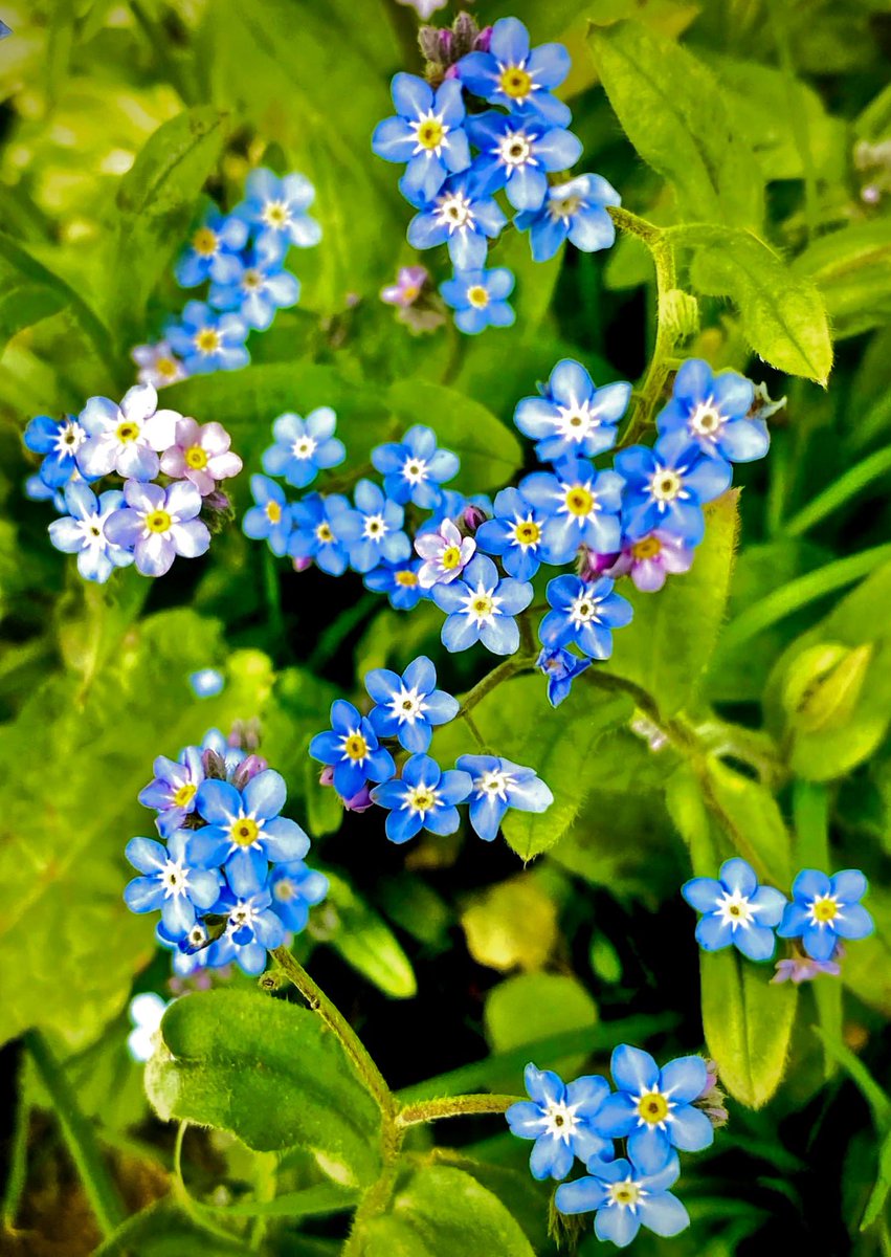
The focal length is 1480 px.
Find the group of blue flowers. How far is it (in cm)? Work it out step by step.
Pixel: (495, 162)
Opposite edges: (465, 17), (510, 323)
Span in pixels = sqrt((510 - 465)^2 + (323 - 17)^2) = 309 px
Physical span: about 2.2 cm
Depth = focal length * physical span / span in pixels = 1480 * 2.2 / 309 = 10.5 cm
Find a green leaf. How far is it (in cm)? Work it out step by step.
Pixel: (264, 1080)
Opposite edges: (161, 1024), (377, 1140)
Span in pixels = sqrt((377 - 161)^2 + (1140 - 1024)^2) = 245 px
Physical span: about 1.8 cm
Depth = focal length * physical span / span in pixels = 1480 * 1.8 / 245 = 10.9 cm
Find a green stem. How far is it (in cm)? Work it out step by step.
Pixel: (76, 1136)
Opposite edges: (31, 1030), (114, 1228)
Span in pixels = sqrt((114 - 31)^2 + (1228 - 1030)^2) = 215 px
Physical span: about 1.8 cm
Depth = focal length * physical span / span in pixels = 1480 * 1.8 / 215 = 12.4 cm
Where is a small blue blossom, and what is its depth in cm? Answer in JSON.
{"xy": [626, 1199], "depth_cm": 10.2}
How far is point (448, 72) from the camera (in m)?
0.105
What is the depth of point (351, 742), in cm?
10.5
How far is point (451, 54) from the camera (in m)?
0.107
